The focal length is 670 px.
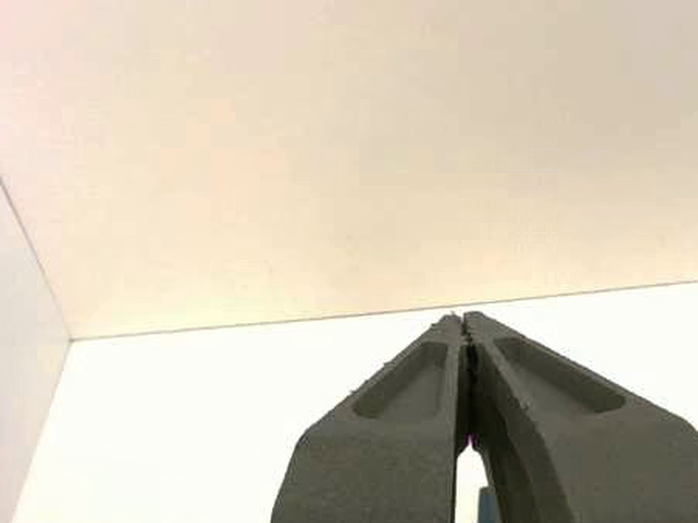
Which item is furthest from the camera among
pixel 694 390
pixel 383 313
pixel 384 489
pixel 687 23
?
pixel 383 313

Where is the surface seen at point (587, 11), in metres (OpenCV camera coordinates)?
(0.179, -0.189, 0.478)

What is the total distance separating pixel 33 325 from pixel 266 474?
0.813 ft

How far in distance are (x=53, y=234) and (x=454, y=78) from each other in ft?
1.229

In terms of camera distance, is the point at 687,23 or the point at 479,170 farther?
the point at 479,170

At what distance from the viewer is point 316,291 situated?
66.1cm

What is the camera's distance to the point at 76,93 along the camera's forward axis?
0.525 meters

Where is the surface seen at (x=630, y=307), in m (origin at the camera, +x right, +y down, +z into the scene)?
(0.281, 0.046, 0.646)

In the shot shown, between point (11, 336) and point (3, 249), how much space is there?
0.072 m

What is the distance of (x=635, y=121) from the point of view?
536mm

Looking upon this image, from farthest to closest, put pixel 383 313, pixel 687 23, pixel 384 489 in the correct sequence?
pixel 383 313, pixel 687 23, pixel 384 489

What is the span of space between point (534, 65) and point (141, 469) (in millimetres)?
461

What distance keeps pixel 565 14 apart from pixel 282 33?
0.212 m

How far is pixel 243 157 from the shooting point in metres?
0.561

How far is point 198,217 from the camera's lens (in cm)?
60.3

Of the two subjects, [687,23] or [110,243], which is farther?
[110,243]

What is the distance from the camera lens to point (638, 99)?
20.61 inches

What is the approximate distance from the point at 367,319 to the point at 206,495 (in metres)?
0.219

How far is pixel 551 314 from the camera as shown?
0.652 meters

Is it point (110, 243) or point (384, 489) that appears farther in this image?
point (110, 243)

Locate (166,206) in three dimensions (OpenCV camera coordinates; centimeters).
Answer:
(-15.5, -4.8, 59.4)

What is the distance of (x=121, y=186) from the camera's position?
581mm

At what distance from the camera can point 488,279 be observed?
653 millimetres
